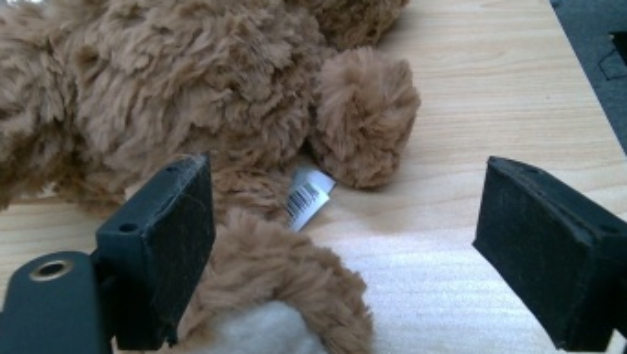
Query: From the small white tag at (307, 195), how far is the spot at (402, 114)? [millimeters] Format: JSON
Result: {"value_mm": 62}
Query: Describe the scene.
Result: A fluffy brown plush toy lies on a light wood-grain surface, with a white label sticking out from it. Two black gripper fingers reach in from the left and right. A dark floor is visible in the upper right corner.
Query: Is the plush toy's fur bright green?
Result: No, it's brown.
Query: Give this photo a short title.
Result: Gripper over a fluffy stuffed toy
